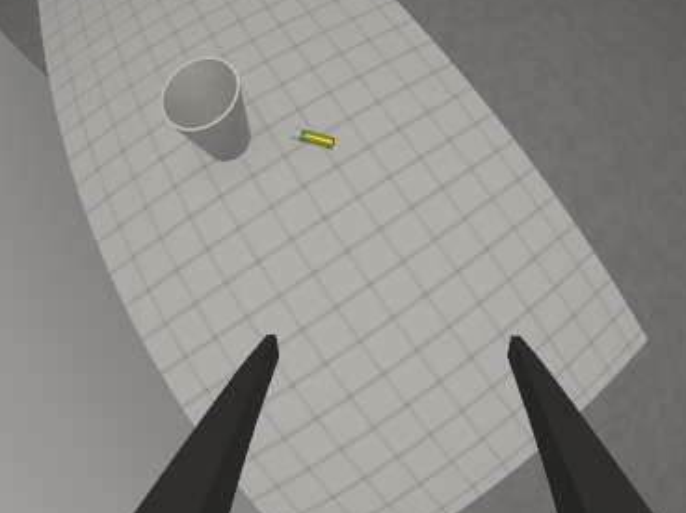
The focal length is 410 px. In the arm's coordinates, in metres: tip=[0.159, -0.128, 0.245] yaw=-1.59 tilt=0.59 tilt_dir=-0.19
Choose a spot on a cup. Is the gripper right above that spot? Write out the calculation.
Cup: at (203, 103)
Spot straight below the gripper: (363, 324)
Error right in the image ≈ -0.192 m
Error up in the image ≈ 0.236 m
Image right, in the arm's axes = (cos(yaw), sin(yaw)) = (cos(-1.59), sin(-1.59)) = (-0.019, -1.000)
Image up, in the arm's axes = (-sin(yaw), cos(yaw)) = (1.000, -0.019)
Move = error right * image right + error up * image up = -0.192 * (-0.019, -1.000) + 0.236 * (1.000, -0.019) = (0.240, 0.188) m
New position = tip + move = (0.159, -0.128) + (0.240, 0.188) = (0.399, 0.060) m
Distance to move = sqrt(0.240^2 + 0.188^2) = 0.305 m
Lined up (within 0.02 m)? 0.305 >= 0.02, so no
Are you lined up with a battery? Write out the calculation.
Battery: at (313, 138)
Spot straight below the gripper: (363, 324)
Error right in the image ≈ -0.062 m
Error up in the image ≈ 0.209 m
Image right, in the arm's axes = (cos(yaw), sin(yaw)) = (cos(-1.59), sin(-1.59)) = (-0.019, -1.000)
Image up, in the arm's axes = (-sin(yaw), cos(yaw)) = (1.000, -0.019)
Move = error right * image right + error up * image up = -0.062 * (-0.019, -1.000) + 0.209 * (1.000, -0.019) = (0.210, 0.058) m
New position = tip + move = (0.159, -0.128) + (0.210, 0.058) = (0.369, -0.070) m
Distance to move = sqrt(0.210^2 + 0.058^2) = 0.218 m
Lined up (within 0.02 m)? 0.218 >= 0.02, so no
